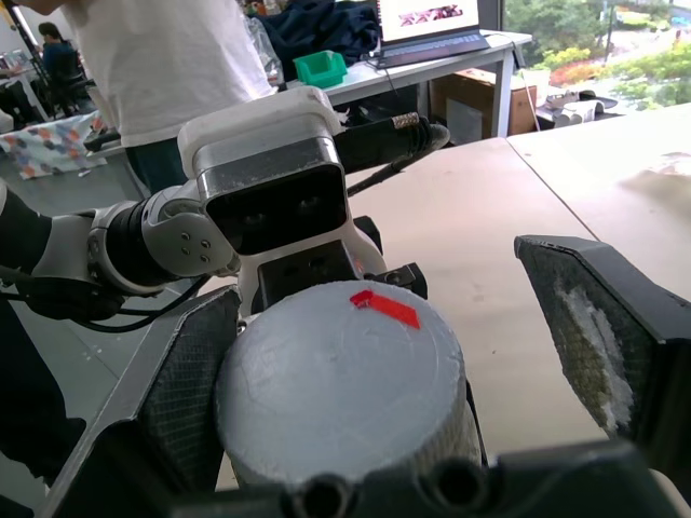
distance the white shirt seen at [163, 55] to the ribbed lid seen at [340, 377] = 1.024 metres
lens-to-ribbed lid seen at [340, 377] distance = 0.074 metres
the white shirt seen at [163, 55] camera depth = 0.907 metres
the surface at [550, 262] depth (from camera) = 0.086 metres
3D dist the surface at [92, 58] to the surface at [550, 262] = 1.110 metres
